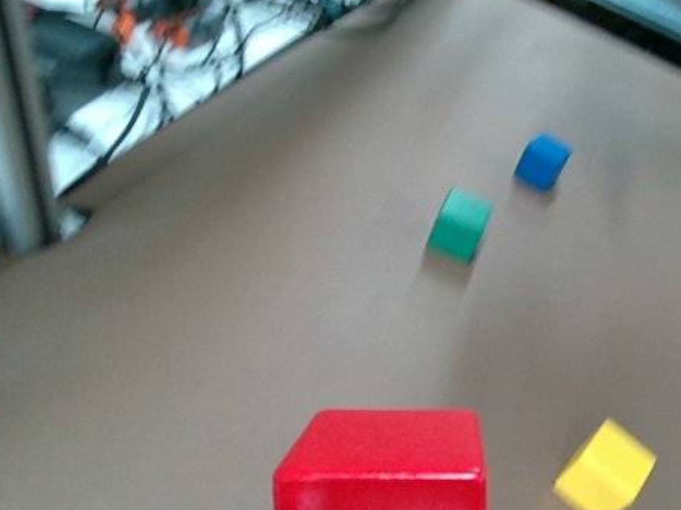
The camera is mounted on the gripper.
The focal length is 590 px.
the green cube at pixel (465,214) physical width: 50 millimetres
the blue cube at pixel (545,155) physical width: 54 millimetres
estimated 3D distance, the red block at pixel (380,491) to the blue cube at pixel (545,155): 673 millimetres
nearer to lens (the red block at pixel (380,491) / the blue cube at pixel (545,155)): The red block
